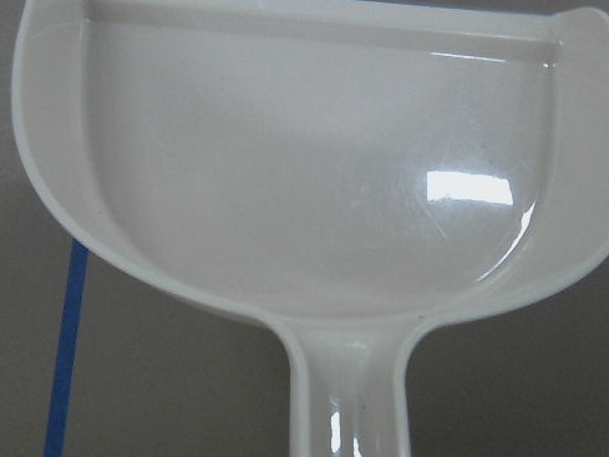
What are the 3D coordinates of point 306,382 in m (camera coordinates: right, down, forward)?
(0.001, 0.039, 0.146)

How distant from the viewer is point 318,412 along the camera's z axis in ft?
0.48

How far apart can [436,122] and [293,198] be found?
70 mm

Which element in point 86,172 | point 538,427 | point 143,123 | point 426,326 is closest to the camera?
point 426,326

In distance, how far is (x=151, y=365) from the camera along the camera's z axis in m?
0.37

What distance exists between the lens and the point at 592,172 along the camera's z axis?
8.35 inches

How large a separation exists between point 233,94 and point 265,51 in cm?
2.3

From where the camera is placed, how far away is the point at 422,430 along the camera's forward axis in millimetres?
366

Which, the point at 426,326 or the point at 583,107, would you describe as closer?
the point at 426,326

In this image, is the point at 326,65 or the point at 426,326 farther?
the point at 326,65

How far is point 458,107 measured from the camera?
0.800 ft

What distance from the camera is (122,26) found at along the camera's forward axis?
0.24 metres

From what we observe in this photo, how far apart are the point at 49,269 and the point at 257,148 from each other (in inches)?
8.78

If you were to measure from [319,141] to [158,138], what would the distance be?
6.2 cm

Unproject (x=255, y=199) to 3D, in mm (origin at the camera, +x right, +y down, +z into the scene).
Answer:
(-18, -11, 219)

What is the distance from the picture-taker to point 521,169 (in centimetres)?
23.4

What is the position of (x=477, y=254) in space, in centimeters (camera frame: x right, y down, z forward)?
(6.4, 1.0, 21.4)

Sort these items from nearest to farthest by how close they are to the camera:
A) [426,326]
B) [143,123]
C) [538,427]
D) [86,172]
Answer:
1. [426,326]
2. [86,172]
3. [143,123]
4. [538,427]

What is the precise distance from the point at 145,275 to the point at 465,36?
0.17m

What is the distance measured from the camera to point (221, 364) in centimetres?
37.2

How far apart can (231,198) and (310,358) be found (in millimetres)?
86

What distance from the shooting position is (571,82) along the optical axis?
0.24 m

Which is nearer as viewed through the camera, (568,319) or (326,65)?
(326,65)
